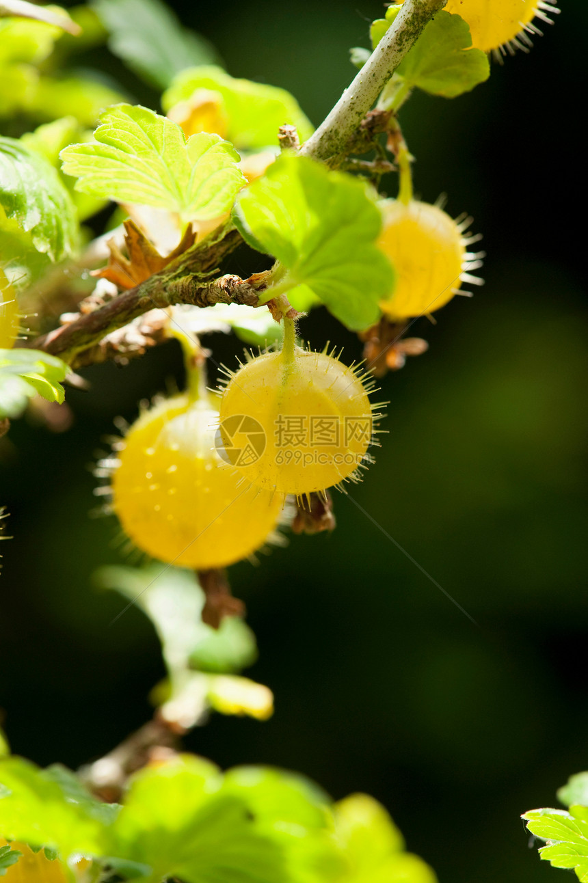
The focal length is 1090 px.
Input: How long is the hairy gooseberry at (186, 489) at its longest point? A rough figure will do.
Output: 2 centimetres
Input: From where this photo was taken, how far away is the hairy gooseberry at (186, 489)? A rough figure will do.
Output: 12 centimetres
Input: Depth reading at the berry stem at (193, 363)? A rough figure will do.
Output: 13 centimetres
